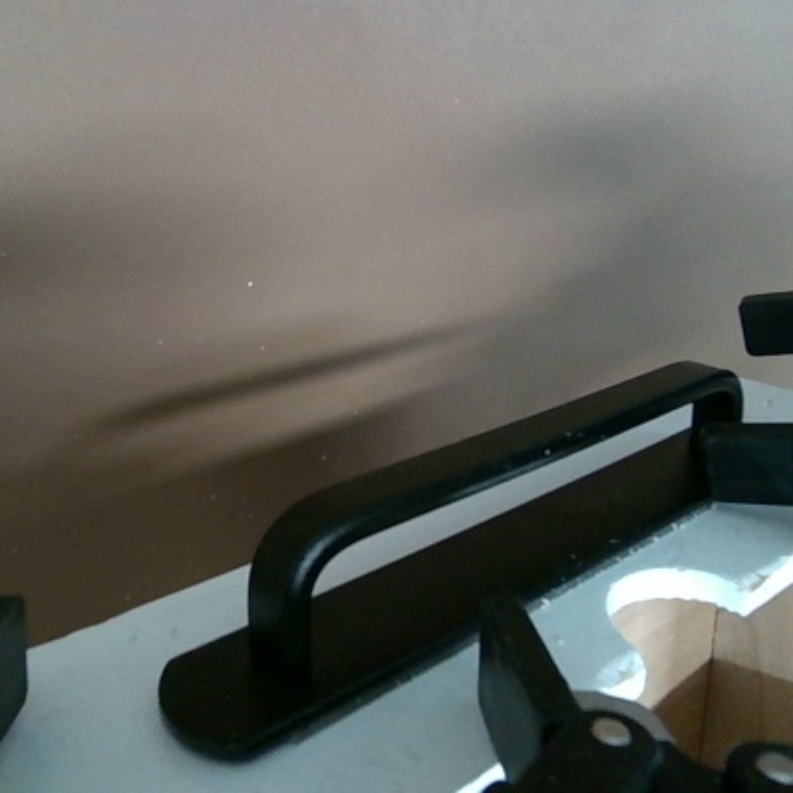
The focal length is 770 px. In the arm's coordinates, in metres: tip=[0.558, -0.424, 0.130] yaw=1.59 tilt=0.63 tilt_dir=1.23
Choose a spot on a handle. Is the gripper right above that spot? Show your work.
Handle: at (456, 495)
Where the gripper would land: (254, 615)
Offset right in the picture ≈ 0.042 m
Offset up in the picture ≈ 0.021 m
Picture right, in the arm's axes = (cos(yaw), sin(yaw)) = (cos(1.59), sin(1.59)) = (-0.019, 1.000)
Picture up, in the arm's axes = (-sin(yaw), cos(yaw)) = (-1.000, -0.019)
Move = offset right × picture right + offset up × picture up = 0.042 × (-0.019, 1.000) + 0.021 × (-1.000, -0.019) = (-0.022, 0.042) m
Target = tip + move = (0.558, -0.424) + (-0.022, 0.042) = (0.536, -0.382) m
Length of the move = √((-0.022)² + 0.042²) = 0.047 m
Lined up (within 0.02 m)? 0.047 ≥ 0.02, so no
